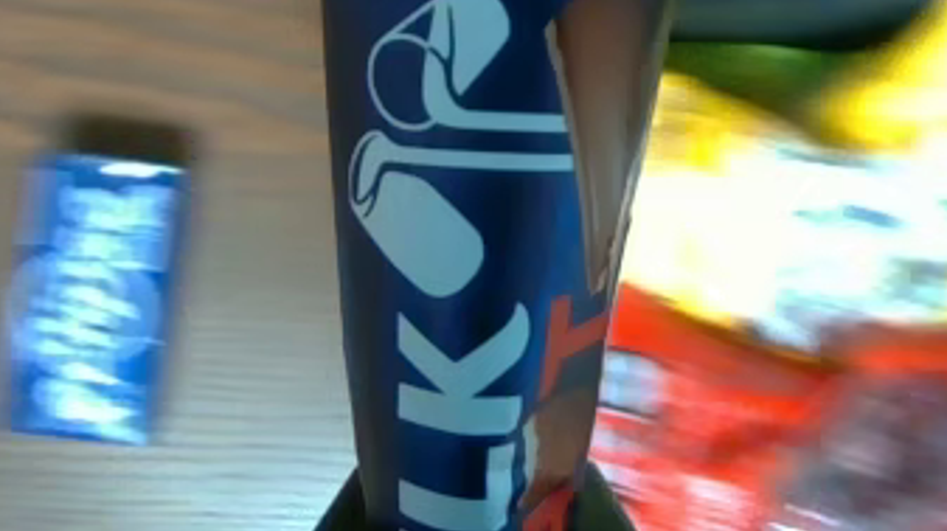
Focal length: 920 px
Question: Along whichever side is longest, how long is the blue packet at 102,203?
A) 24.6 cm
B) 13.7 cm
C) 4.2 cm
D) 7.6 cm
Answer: D

